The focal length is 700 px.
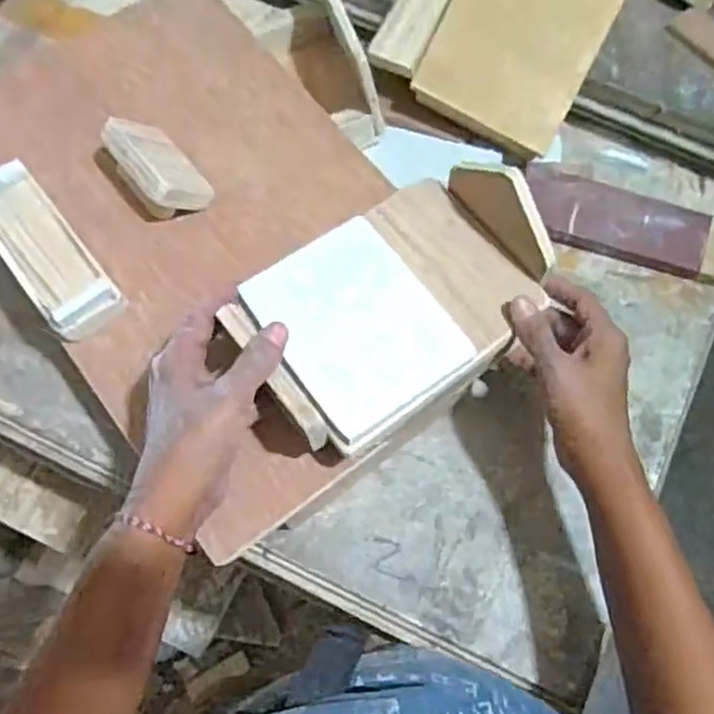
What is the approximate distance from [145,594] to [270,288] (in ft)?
0.632

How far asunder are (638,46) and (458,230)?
283 millimetres

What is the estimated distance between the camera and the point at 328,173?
0.528 m

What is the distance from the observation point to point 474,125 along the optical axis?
576mm

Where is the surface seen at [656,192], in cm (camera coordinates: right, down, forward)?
(25.5, -14.0, 58.8)

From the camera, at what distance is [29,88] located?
0.557 meters

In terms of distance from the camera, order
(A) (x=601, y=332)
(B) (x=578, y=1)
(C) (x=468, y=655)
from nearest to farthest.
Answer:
(A) (x=601, y=332), (C) (x=468, y=655), (B) (x=578, y=1)

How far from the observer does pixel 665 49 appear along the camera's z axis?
585mm

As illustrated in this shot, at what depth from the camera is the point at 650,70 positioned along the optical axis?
0.578m

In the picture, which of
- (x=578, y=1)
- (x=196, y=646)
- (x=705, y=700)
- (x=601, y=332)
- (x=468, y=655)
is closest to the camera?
(x=705, y=700)

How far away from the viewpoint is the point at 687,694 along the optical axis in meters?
0.329

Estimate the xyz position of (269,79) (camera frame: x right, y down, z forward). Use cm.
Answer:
(-6.7, -21.6, 56.5)

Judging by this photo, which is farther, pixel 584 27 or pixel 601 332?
pixel 584 27

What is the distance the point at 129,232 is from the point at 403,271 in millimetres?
202

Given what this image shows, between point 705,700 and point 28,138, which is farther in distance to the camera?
point 28,138

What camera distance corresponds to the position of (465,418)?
0.518 meters

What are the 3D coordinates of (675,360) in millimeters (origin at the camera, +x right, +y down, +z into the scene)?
(246, 2, 527)

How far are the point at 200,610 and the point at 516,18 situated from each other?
0.990 m

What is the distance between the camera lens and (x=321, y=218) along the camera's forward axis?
0.512m

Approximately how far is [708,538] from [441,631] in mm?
1027

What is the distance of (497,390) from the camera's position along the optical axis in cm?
52.1

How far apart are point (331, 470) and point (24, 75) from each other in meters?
0.390

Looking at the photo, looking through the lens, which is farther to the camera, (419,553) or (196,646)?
(196,646)
